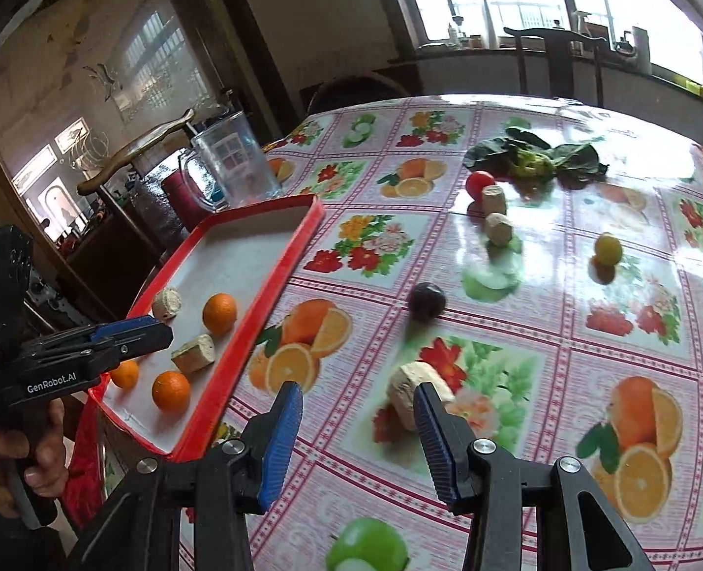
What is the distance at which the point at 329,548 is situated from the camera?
0.12 meters

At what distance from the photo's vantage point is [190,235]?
0.39 meters

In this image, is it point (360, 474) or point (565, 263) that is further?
point (565, 263)

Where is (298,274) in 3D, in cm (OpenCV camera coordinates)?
(-5.0, -1.1, 28.7)

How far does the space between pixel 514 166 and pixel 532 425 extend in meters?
0.27

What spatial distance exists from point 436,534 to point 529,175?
0.33m

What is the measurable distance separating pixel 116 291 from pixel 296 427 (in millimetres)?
1318

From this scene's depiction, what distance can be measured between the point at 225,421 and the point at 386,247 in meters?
0.20

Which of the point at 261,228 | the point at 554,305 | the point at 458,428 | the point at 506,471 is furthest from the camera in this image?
the point at 261,228

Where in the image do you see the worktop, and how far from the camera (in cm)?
(568, 316), 16.8 cm

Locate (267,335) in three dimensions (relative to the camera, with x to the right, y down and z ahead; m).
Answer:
(-0.070, 0.041, 0.244)

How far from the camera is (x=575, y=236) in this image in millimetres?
212

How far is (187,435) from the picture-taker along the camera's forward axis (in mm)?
162

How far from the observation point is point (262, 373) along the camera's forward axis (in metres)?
0.22

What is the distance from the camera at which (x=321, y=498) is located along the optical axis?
139mm

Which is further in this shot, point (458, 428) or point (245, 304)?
point (245, 304)

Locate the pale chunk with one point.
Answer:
(416, 382)

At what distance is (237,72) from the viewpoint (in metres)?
1.27

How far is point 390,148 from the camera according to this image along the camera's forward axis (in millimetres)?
406
